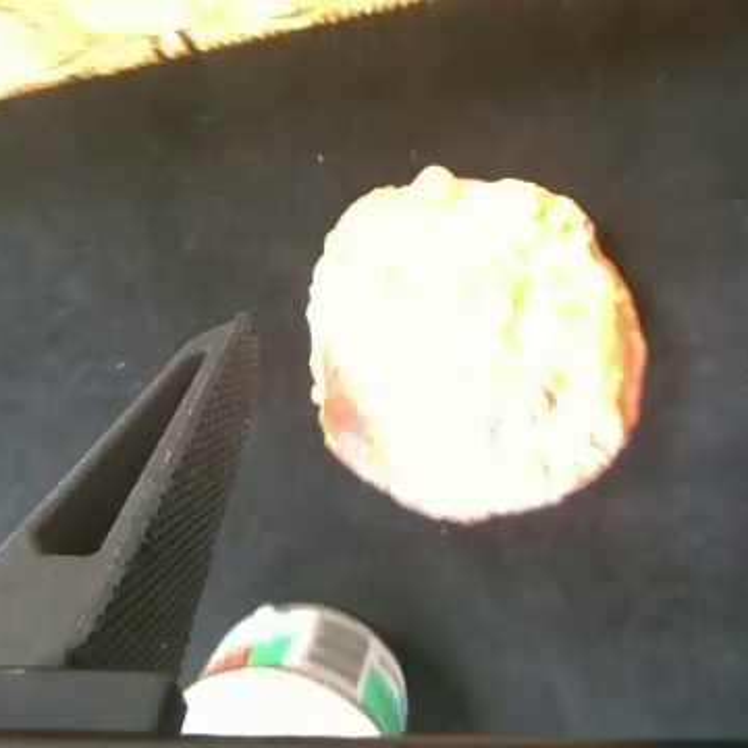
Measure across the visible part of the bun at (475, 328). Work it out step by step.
Actual size: about 6.9 cm
Edges: (464, 179), (490, 516)
Apparent size = sqrt((490 - 464)^2 + (516 - 179)^2) = 338 px
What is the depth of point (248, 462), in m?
0.186
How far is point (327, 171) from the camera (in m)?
0.166
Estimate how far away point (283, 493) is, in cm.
18.8
